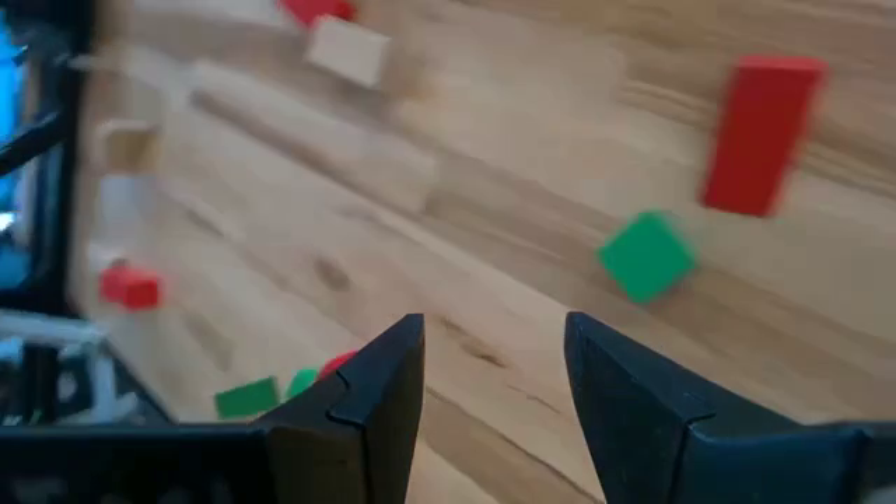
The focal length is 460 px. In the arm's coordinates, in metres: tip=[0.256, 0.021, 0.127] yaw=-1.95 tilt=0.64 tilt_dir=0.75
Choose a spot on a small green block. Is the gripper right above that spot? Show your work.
Small green block: pixel (647, 255)
Going straight down, the gripper lands at: (621, 273)
Error right in the picture ~ 0.010 m
Error up in the picture ~ 0.009 m
Picture right, in the arm's axes = (cos(yaw), sin(yaw)) = (cos(-1.95), sin(-1.95)) = (-0.370, -0.929)
Picture up, in the arm's axes = (-sin(yaw), cos(yaw)) = (0.929, -0.370)
Move = error right * picture right + error up * picture up = 0.010 * (-0.370, -0.929) + 0.009 * (0.929, -0.370) = (0.005, -0.013) m
Target = tip + move = (0.256, 0.021) + (0.005, -0.013) = (0.261, 0.008) m
Length of the move = sqrt(0.005**2 + (-0.013)**2) = 0.014 m
Lined up (within 0.02 m)? 0.014 < 0.02, so yes
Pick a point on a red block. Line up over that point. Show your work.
Red block: pixel (759, 133)
Going straight down, the gripper lands at: (621, 273)
Error right in the picture ~ 0.048 m
Error up in the picture ~ 0.060 m
Picture right, in the arm's axes = (cos(yaw), sin(yaw)) = (cos(-1.95), sin(-1.95)) = (-0.370, -0.929)
Picture up, in the arm's axes = (-sin(yaw), cos(yaw)) = (0.929, -0.370)
Move = error right * picture right + error up * picture up = 0.048 * (-0.370, -0.929) + 0.060 * (0.929, -0.370) = (0.038, -0.067) m
Target = tip + move = (0.256, 0.021) + (0.038, -0.067) = (0.294, -0.046) m
Length of the move = sqrt(0.038**2 + (-0.067)**2) = 0.077 m
Already lined up (within 0.02 m)? 0.077 >= 0.02, so no
